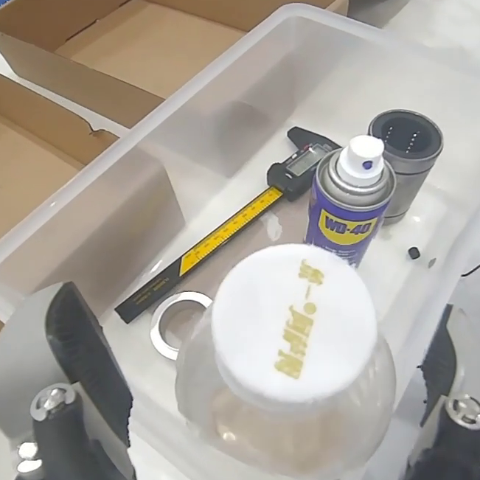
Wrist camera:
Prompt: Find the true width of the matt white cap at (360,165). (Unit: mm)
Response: Approx. 23 millimeters

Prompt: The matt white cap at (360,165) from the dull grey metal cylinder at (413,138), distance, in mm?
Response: Approx. 101 millimeters

